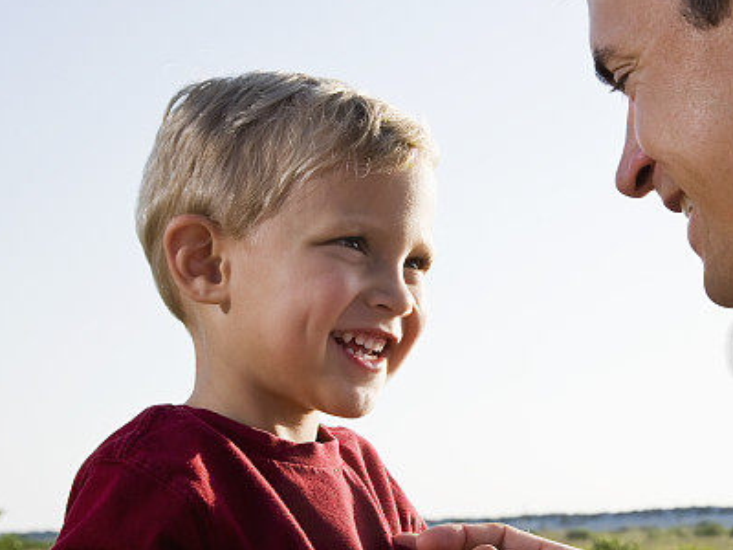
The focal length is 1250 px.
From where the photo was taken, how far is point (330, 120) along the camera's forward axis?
264cm

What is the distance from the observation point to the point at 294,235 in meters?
2.58

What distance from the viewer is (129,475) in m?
2.27

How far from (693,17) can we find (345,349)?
96cm

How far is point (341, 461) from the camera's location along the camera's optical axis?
2.71 meters

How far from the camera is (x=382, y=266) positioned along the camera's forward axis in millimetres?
2615

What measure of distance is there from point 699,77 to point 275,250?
915 millimetres

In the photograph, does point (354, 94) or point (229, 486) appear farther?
point (354, 94)

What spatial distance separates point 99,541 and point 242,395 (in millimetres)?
524

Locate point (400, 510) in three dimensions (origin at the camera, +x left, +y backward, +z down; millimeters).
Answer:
(-78, -2864, 543)

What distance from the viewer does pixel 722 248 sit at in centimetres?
260

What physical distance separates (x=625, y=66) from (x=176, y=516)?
132 centimetres

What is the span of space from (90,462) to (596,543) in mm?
6244

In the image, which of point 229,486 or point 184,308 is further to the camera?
point 184,308

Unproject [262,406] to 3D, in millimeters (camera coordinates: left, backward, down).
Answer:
(217, -2625, 275)

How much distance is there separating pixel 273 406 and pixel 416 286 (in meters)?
0.41

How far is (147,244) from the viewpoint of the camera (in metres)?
2.89

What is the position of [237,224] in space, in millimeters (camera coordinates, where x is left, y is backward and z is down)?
(271, -2659, -105)

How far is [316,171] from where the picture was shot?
8.50 feet

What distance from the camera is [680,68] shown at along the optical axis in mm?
2515
